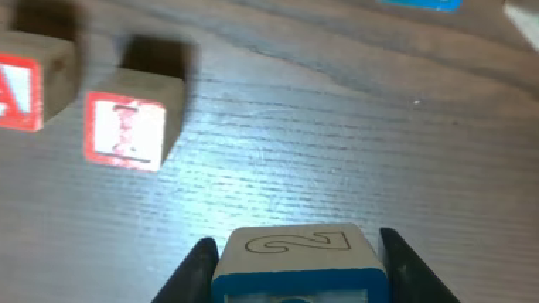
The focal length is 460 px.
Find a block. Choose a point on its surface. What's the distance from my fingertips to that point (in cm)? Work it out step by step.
Where the fingertips would meet: at (287, 274), depth ~ 9.5 cm
Block: at (300, 290), depth ~ 7.6 cm
Ahead = object depth - fingertip depth = 7.6 - 9.5 = -1.9 cm
Right of the fingertips ~ 0.2 cm
Down from the fingertips ~ -0.4 cm
Total distance = sqrt(ahead**2 + right**2 + down**2) = sqrt((-1.9)**2 + 0.2**2 + (-0.4)**2) = 2.0 cm
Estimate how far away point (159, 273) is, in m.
0.233
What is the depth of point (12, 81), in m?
0.168
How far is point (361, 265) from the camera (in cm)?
7.7
